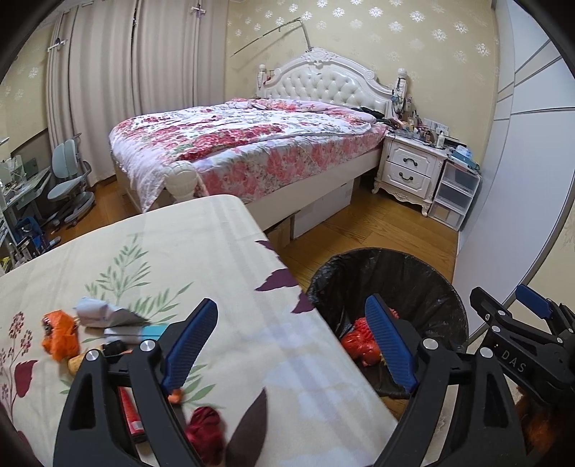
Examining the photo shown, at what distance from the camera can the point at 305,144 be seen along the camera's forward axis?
0.875m

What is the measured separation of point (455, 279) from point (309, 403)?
1.250m

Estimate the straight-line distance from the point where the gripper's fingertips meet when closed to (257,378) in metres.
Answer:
0.082

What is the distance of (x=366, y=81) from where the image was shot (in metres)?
1.626

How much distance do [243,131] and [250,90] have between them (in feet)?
8.443

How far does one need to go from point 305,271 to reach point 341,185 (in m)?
0.617

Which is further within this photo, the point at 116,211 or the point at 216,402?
the point at 116,211

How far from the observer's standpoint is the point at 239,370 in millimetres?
156

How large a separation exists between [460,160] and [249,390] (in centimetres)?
185.4

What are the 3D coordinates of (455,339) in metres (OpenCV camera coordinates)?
(0.261, 0.153, 0.246)

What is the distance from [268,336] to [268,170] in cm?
69.8

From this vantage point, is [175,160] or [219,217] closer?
[219,217]

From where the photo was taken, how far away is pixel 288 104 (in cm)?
157.7

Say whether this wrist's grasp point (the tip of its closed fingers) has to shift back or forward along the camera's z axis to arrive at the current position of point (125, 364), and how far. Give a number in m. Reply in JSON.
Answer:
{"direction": "back", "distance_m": 0.073}

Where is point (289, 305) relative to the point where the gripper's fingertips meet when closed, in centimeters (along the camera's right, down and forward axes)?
(0.1, 2.9, 8.3)

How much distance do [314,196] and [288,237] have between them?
0.863ft

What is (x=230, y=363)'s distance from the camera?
15.9 centimetres

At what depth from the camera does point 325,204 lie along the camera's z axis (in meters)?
1.352

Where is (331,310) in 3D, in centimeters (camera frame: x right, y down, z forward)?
(7.8, 12.4, 38.0)

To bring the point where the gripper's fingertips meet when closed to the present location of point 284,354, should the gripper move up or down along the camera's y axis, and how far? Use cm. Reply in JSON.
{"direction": "down", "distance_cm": 6.2}

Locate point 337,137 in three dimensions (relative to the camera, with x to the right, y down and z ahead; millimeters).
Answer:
(260, -555, 1064)

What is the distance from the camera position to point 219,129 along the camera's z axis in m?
0.775

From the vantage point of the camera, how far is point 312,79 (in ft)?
6.354

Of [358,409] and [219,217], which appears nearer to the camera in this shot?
[358,409]

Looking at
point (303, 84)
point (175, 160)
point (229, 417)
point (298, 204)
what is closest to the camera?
point (229, 417)

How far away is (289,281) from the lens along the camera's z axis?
0.240 m

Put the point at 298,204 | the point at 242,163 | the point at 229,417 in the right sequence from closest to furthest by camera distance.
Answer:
the point at 229,417
the point at 242,163
the point at 298,204
